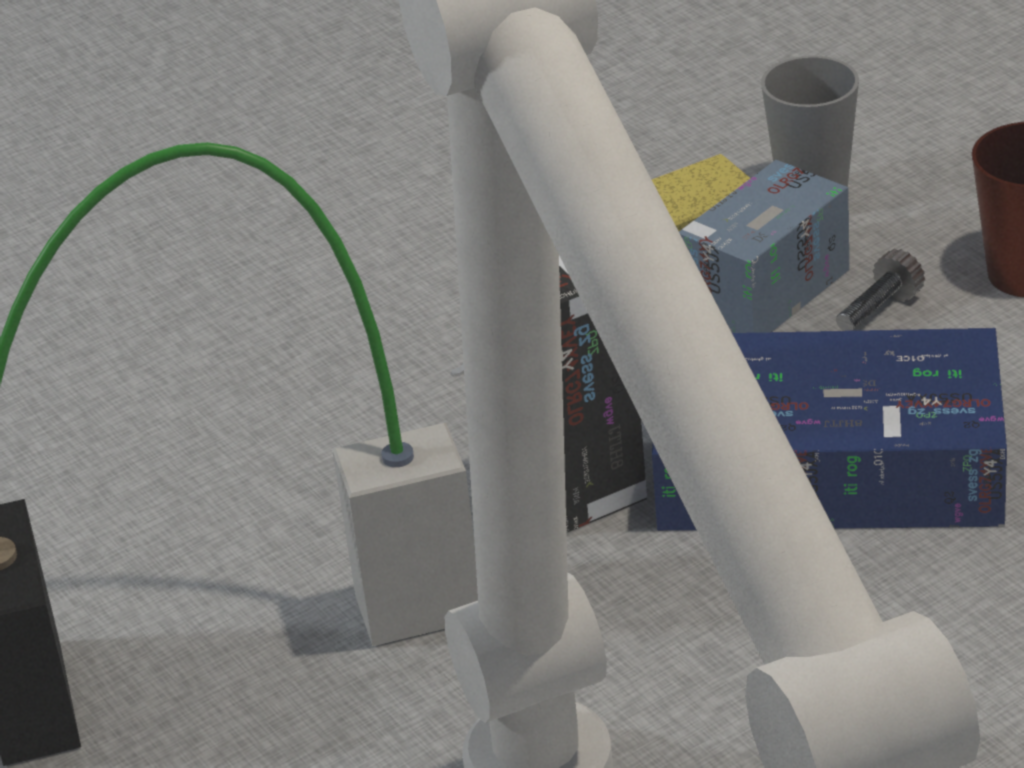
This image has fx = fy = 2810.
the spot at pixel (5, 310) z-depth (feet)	7.3
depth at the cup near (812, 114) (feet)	7.1
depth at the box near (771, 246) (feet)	6.8
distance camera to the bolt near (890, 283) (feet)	6.9
